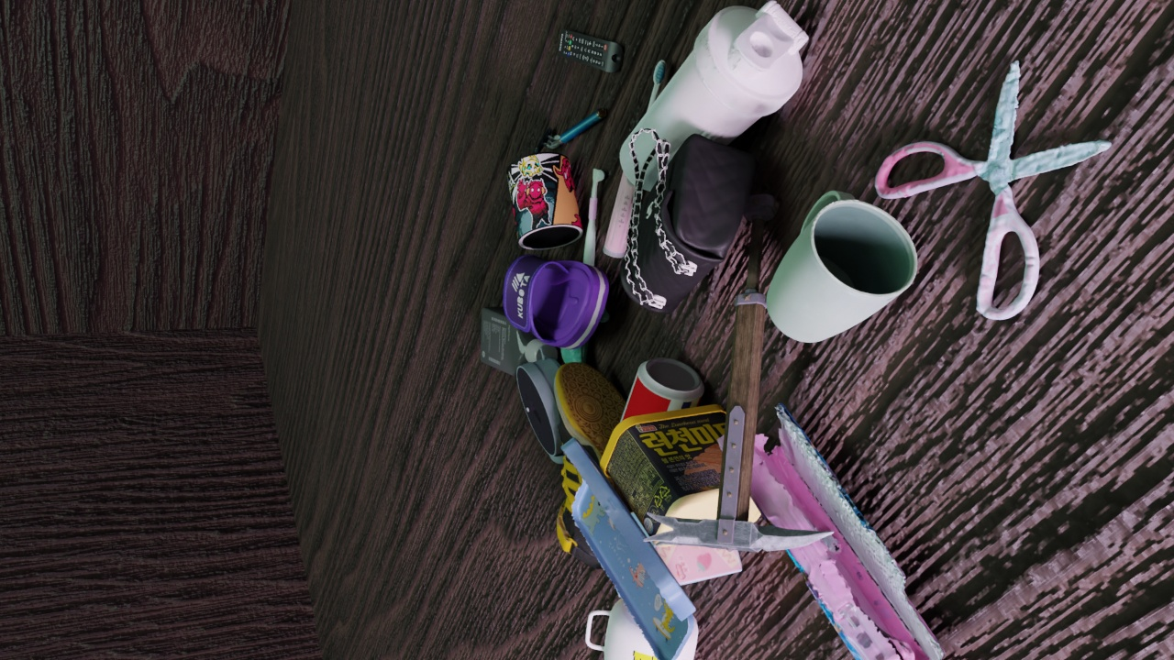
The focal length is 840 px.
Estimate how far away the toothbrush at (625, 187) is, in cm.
92.8
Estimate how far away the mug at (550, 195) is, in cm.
108.1
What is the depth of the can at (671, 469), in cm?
78.4
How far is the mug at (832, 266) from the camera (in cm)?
65.8
